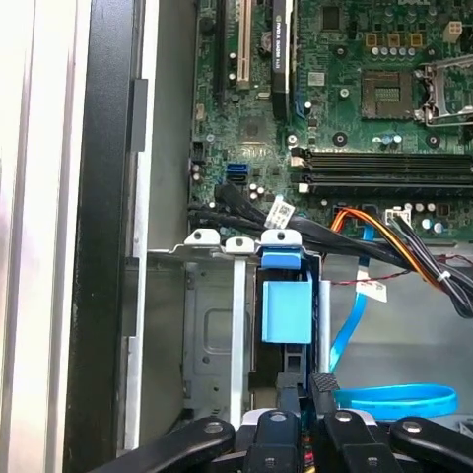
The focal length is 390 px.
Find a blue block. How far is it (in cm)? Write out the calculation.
Pixel: (286, 324)
Endpoints: (287, 281), (287, 342)
Size in the image = 342 − 281 = 61 px
True size ≈ 2.6 cm
Depth = focal length × true size ÷ size in the image = 390 × 2.6 ÷ 61 = 16.6 cm
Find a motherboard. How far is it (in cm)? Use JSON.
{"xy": [312, 91], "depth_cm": 32.1}
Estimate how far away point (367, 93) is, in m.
0.317
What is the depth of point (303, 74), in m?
0.322
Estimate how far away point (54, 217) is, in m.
0.337
